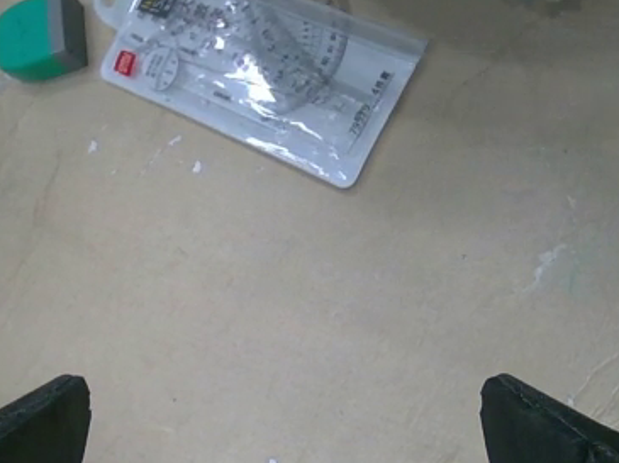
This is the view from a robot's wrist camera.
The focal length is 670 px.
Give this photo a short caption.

Plastic pouch and green-grey block on tan surface

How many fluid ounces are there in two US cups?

There are 16 US fluid ounces in two US cups.

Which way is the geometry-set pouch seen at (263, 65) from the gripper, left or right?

left

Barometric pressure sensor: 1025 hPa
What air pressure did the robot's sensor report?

1025 hPa

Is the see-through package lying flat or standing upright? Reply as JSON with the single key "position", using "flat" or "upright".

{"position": "flat"}

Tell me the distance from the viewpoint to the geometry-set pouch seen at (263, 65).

35.6 centimeters

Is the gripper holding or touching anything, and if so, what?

The gripper isn't holding anything.

